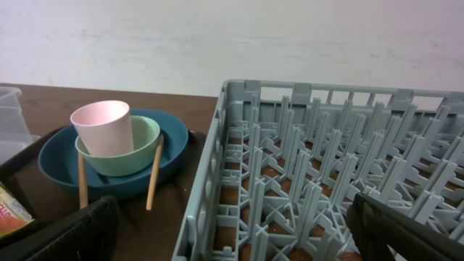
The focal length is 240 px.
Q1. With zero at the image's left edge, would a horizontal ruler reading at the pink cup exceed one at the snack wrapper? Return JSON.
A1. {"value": "yes"}

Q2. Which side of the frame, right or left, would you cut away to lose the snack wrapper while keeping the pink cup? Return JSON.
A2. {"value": "left"}

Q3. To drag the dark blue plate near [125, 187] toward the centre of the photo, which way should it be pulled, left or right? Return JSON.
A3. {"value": "right"}

